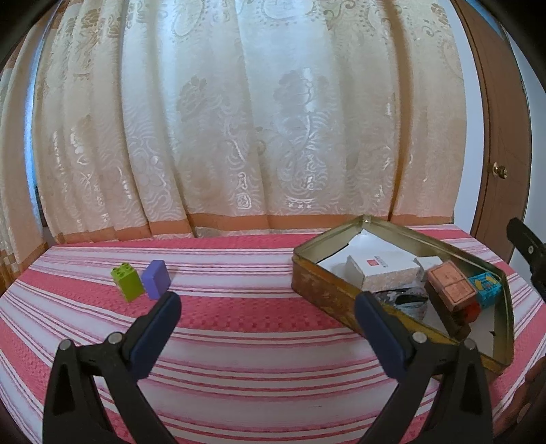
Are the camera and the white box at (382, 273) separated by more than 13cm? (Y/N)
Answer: Y.
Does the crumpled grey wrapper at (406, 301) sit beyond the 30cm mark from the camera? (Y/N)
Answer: N.
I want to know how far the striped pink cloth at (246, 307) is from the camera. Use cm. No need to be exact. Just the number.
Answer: 23
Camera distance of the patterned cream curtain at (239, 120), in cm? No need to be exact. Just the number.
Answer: 29
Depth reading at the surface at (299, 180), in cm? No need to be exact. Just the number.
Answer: 36
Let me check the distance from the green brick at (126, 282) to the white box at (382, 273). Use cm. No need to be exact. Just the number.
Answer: 30
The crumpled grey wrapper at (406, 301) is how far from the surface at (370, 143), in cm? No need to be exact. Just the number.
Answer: 30
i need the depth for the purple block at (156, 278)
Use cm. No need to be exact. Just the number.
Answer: 23
